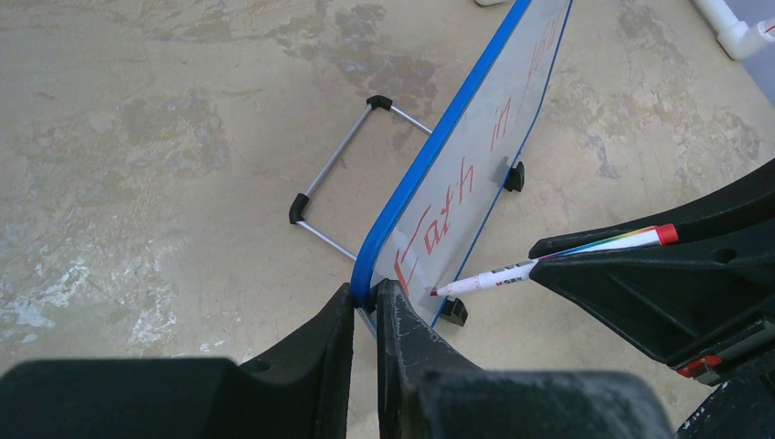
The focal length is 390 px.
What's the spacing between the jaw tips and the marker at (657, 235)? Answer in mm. 138
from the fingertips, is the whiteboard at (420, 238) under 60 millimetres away Yes
